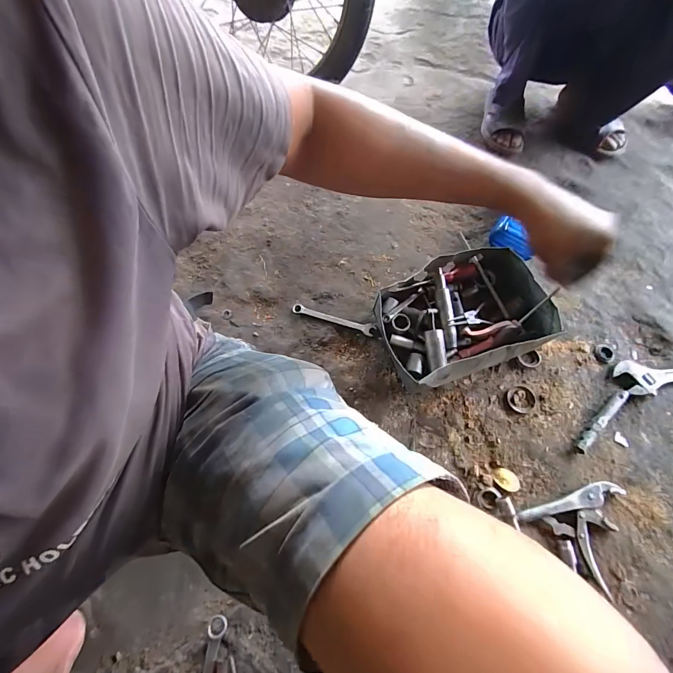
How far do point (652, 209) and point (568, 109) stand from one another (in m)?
0.34

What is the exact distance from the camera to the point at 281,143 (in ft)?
0.87

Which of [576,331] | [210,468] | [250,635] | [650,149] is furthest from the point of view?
[650,149]

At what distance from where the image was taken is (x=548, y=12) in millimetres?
667

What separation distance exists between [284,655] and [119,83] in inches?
28.83

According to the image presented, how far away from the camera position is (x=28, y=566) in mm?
224

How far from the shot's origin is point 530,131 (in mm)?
1039

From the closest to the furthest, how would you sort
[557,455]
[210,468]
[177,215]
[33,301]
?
[33,301] → [177,215] → [210,468] → [557,455]

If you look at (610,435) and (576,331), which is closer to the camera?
(610,435)

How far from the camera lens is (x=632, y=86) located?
0.78 m

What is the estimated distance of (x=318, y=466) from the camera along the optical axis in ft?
0.74

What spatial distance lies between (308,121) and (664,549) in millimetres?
871

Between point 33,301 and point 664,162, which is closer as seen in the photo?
point 33,301

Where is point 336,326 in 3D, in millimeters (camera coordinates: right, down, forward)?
(0, -25, 766)

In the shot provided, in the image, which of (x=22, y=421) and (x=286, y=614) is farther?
(x=286, y=614)

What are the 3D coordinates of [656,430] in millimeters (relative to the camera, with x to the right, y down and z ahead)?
(614, 178, 697)

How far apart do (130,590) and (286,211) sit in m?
0.82

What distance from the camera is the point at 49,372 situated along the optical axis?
158mm

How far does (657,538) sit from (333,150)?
32.40 inches

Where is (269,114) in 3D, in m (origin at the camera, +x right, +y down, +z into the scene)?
(-0.048, -0.160, 0.248)

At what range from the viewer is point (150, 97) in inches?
6.53

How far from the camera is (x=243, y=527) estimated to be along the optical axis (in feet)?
0.76

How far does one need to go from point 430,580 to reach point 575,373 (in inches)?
28.66
